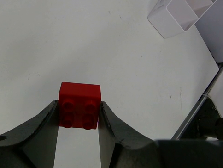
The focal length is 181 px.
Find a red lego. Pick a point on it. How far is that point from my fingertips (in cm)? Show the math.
Where the fingertips would meet: at (78, 104), depth ~ 14.9 cm
Red lego: at (79, 96), depth ~ 13.4 cm
Ahead = object depth - fingertip depth = 13.4 - 14.9 = -1.5 cm
Right of the fingertips ~ 0.1 cm
Down from the fingertips ~ -0.7 cm
Total distance = sqrt(ahead**2 + right**2 + down**2) = sqrt((-1.5)**2 + 0.1**2 + (-0.7)**2) = 1.7 cm
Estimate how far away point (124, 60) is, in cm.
48.1
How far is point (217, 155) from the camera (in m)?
0.03
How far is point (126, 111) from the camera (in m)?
0.47
